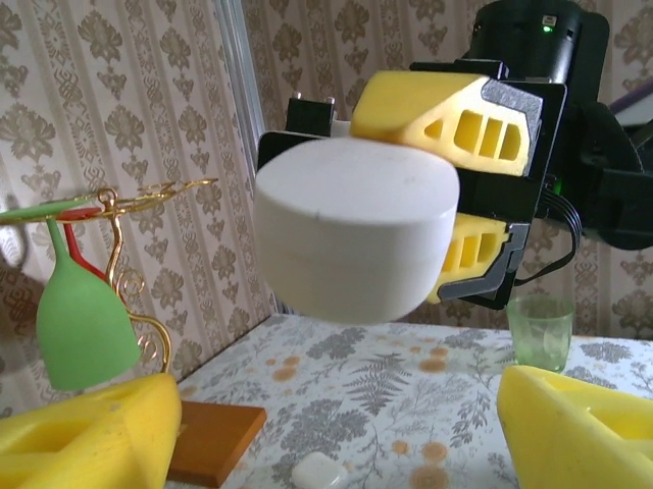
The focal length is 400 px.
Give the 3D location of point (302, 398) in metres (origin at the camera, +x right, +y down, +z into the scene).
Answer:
(-0.040, 0.226, 0.583)

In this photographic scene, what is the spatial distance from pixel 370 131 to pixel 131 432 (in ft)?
0.275

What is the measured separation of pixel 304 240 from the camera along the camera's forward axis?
0.223 feet

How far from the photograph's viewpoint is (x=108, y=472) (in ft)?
0.228

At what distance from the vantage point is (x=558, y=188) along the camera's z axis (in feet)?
0.770

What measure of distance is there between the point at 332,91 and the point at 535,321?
1.781 feet

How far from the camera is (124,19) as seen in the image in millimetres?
629

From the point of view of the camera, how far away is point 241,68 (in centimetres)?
81.8

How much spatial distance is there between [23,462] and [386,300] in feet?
0.209

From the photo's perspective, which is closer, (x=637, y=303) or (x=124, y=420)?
(x=124, y=420)

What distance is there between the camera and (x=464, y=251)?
13.0cm

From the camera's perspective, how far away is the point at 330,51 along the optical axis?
754 mm

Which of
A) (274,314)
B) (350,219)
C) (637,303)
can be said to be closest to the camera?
(350,219)

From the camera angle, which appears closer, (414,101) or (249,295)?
(414,101)

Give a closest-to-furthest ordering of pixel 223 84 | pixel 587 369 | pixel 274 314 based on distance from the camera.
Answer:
pixel 587 369 → pixel 223 84 → pixel 274 314

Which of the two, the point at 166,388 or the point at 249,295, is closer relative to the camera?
the point at 166,388

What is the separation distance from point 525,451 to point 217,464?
46.7 centimetres

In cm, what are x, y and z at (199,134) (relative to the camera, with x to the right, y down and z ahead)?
(-24.9, -21.1, 75.6)

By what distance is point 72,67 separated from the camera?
1.838 ft

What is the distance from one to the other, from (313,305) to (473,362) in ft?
1.956

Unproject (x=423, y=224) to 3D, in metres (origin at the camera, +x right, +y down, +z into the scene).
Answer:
(0.016, -0.003, 0.068)

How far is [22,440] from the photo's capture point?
0.069 metres

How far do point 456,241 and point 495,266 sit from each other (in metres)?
0.029
